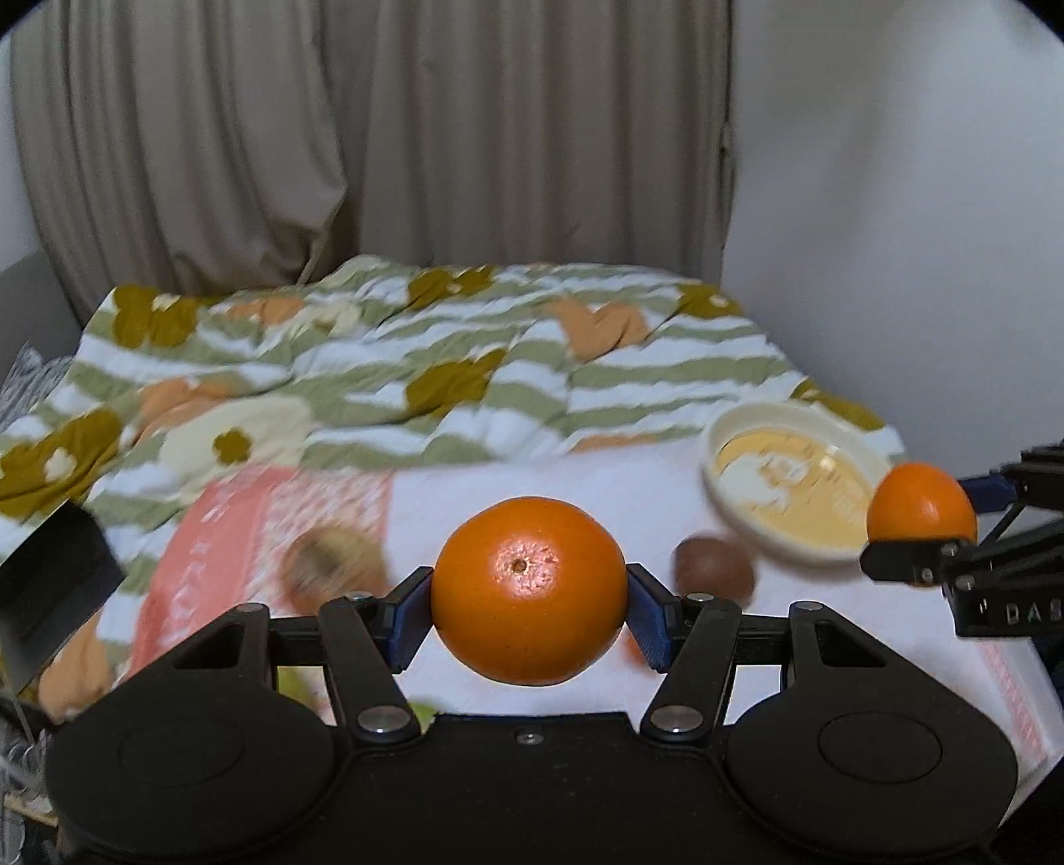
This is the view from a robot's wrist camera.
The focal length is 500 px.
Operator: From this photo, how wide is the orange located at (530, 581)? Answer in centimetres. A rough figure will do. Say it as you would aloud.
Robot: five centimetres
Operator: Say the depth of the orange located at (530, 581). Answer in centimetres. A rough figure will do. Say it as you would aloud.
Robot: twelve centimetres
